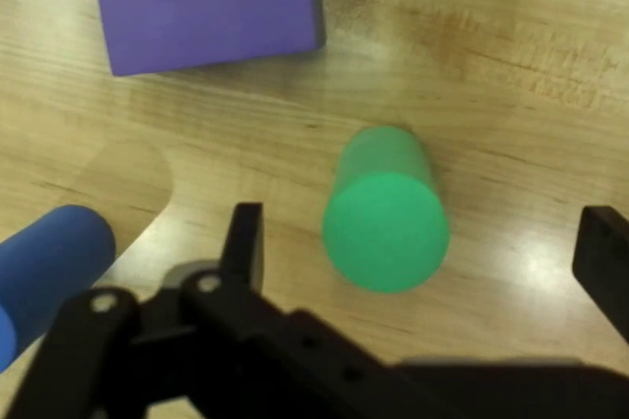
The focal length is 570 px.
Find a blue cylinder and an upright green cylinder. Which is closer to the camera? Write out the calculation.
Blue cylinder: at (42, 272), depth ≈ 21.9 cm
Upright green cylinder: at (386, 234), depth ≈ 17.1 cm
Depths: 17.1 < 21.9
Closer: upright green cylinder
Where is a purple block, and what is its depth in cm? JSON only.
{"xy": [213, 10], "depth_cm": 19.7}
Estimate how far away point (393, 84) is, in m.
0.237
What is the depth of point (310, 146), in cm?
24.8
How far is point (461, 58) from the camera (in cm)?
23.1
